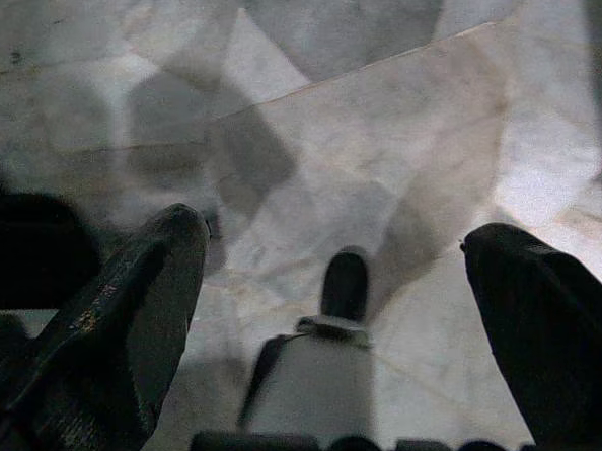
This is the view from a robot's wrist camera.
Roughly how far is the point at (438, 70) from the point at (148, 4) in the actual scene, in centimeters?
About 48.1 centimeters
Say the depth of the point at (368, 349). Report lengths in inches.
About 11.7 inches
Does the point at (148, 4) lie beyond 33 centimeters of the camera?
Yes
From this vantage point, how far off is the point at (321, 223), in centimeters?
About 63.5 centimeters
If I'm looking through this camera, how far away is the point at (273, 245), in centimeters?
About 64.1 centimeters
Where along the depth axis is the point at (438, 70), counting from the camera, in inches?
About 24.1 inches
